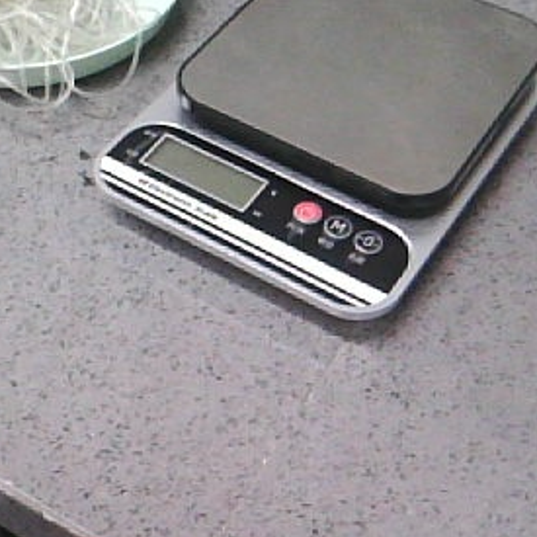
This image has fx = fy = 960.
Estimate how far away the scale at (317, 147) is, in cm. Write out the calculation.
Real size: about 14.1 cm
Edge pixels: (215, 35), (462, 209)
Apparent size = sqrt((462 - 215)^2 + (209 - 35)^2) = 302 px
Distance from the camera = focal length * real size / apparent size = 960 * 14.1 / 302 = 44.8 cm
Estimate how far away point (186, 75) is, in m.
0.435
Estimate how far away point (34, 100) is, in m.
0.474
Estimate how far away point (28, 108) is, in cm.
47.3
